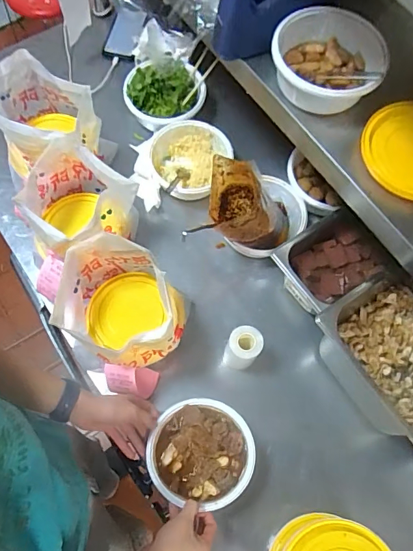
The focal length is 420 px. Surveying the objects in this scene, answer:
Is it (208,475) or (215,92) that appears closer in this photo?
(208,475)

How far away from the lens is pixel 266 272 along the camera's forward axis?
0.866m

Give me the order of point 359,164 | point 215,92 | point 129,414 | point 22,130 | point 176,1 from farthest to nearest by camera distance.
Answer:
point 215,92 > point 176,1 > point 22,130 > point 359,164 > point 129,414

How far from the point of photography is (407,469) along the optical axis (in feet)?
2.436

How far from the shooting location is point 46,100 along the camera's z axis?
0.904m

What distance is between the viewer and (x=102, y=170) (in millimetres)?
763

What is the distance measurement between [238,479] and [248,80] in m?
0.648

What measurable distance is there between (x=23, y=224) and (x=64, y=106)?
25.6cm

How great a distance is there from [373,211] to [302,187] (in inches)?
9.74

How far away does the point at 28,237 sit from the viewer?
2.829 ft

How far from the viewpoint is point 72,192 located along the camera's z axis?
0.843 m

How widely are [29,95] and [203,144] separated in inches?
14.13

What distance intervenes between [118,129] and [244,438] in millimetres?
737

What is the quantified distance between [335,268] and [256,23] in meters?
0.418

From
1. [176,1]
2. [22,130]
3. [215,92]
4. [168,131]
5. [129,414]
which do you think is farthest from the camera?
[215,92]

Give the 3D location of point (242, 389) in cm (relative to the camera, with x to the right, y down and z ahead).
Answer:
(6.6, 21.9, 76.5)

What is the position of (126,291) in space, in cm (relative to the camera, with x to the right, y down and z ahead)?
(-14.4, 3.3, 74.6)

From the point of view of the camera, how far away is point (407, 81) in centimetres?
90.9

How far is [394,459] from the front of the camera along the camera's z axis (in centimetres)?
75.0

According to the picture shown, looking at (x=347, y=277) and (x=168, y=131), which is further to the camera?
(x=168, y=131)

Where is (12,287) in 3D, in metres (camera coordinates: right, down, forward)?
(-0.838, 0.061, 1.772)

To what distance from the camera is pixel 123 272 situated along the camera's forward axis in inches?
29.98

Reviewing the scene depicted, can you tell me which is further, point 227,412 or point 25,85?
point 25,85
